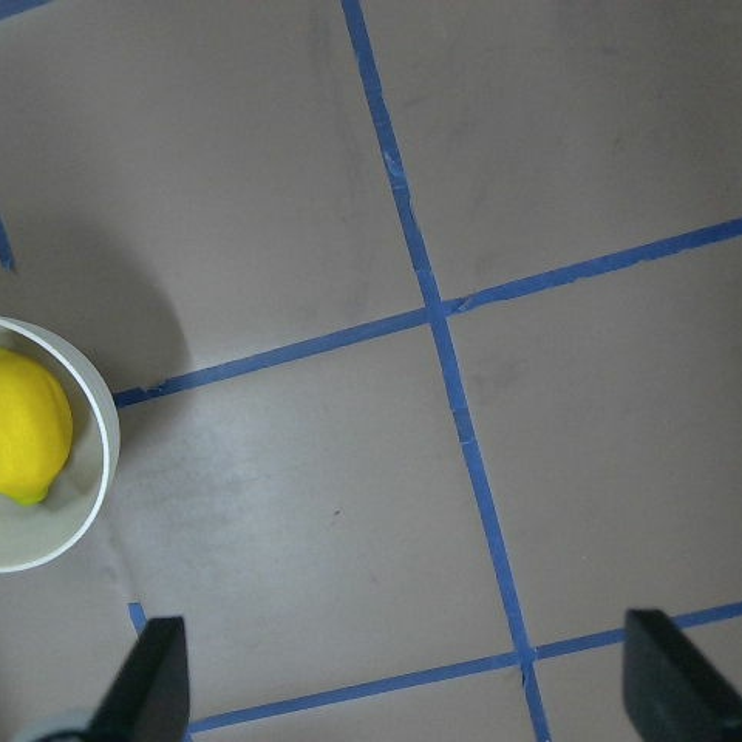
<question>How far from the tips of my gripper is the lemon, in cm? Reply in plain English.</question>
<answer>Measured from the fingertips, the lemon is 31.7 cm away.</answer>
